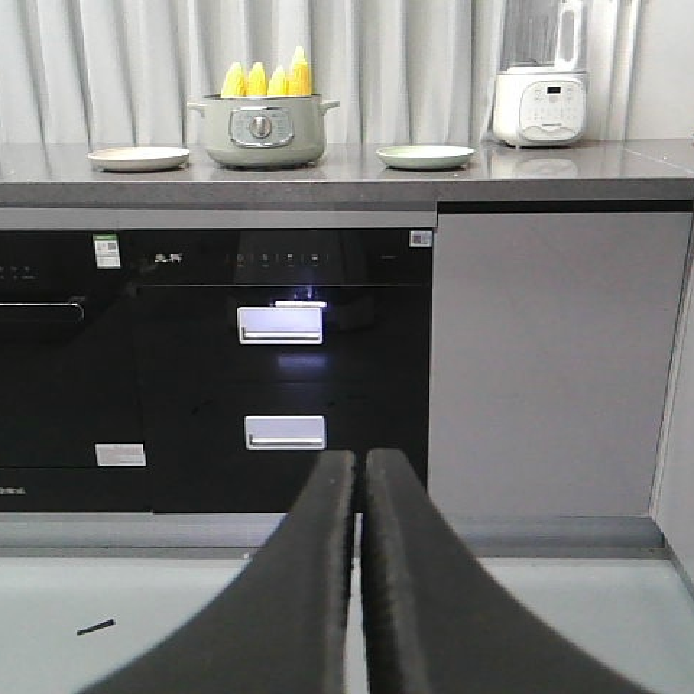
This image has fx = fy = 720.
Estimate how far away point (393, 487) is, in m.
0.101
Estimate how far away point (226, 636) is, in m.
0.067
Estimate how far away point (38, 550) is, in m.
1.595
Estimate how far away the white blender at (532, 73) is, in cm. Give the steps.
Real span ≈ 19.2 cm
Opposite edges: (499, 73), (586, 73)
Apparent span = 586 - 499 = 87 px
Distance = focal length · real span / apparent span = 720 · 19.2 / 87 = 158.9 cm
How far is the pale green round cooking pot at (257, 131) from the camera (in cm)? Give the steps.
Real span ≈ 23.7 cm
Opposite edges: (203, 132), (324, 130)
Apparent span = √((324 - 203)² + (132 - 130)²) = 121 px
Distance = focal length · real span / apparent span = 720 · 23.7 / 121 = 141.0 cm
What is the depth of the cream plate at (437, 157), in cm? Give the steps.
Real span ≈ 17.5 cm
Opposite edges: (379, 157), (470, 157)
Apparent span = 470 - 379 = 91 px
Distance = focal length · real span / apparent span = 720 · 17.5 / 91 = 138.5 cm
